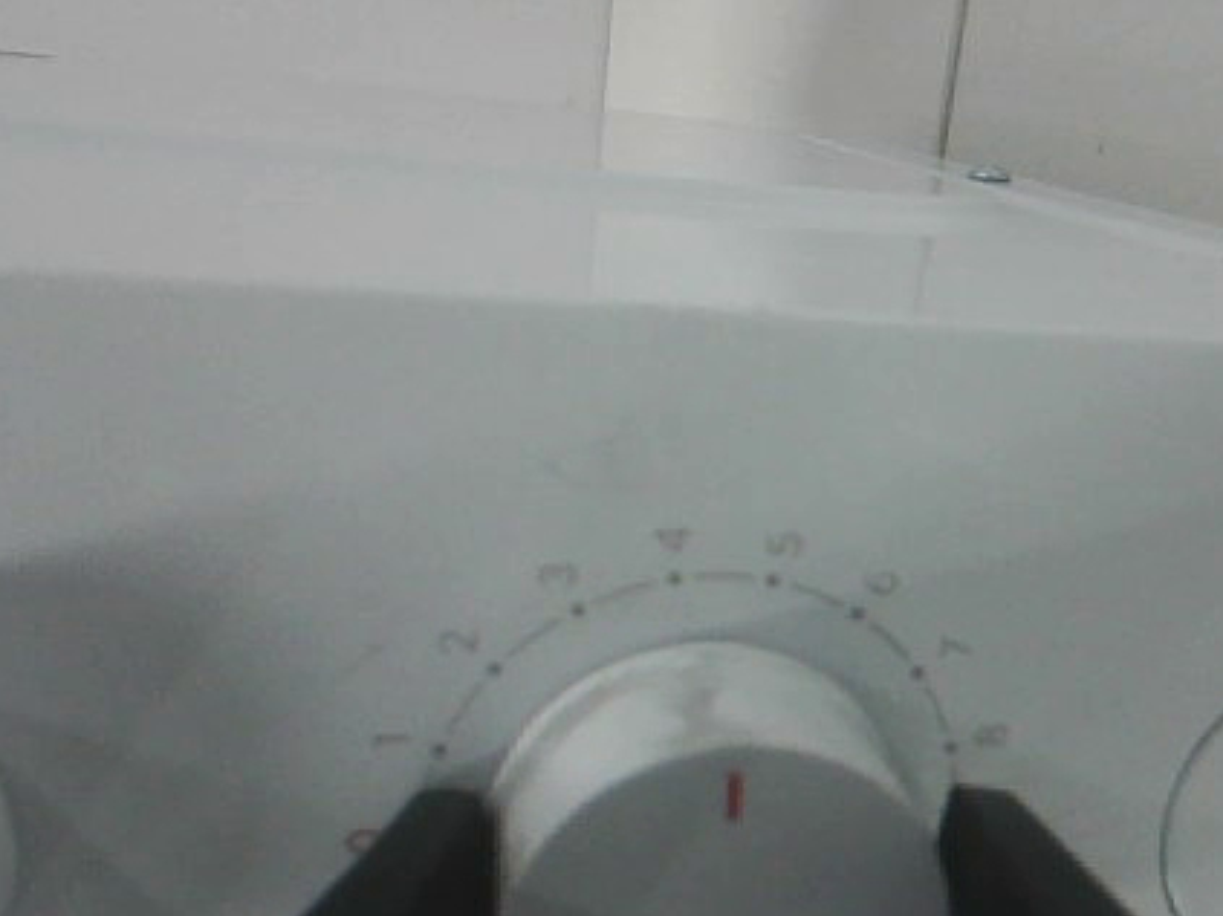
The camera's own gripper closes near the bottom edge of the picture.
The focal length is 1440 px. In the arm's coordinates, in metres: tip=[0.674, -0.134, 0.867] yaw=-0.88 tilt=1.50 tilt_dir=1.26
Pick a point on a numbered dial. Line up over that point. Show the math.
Numbered dial: at (712, 908)
Where the gripper would land: (708, 899)
Gap right in the image ≈ 0.010 m
Gap up in the image ≈ -0.005 m
Image right, in the arm's axes = (cos(yaw), sin(yaw)) = (cos(-0.88), sin(-0.88)) = (0.637, -0.771)
Image up, in the arm's axes = (-sin(yaw), cos(yaw)) = (0.771, 0.637)
Move = gap right × image right + gap up × image up = 0.010 × (0.637, -0.771) + (-0.005) × (0.771, 0.637) = (0.003, -0.011) m
New position = tip + move = (0.674, -0.134) + (0.003, -0.011) = (0.677, -0.145) m
Length of the move = √(0.003² + (-0.011)²) = 0.011 m
Lined up before the move (within 0.02 m)? 0.011 < 0.02, so yes
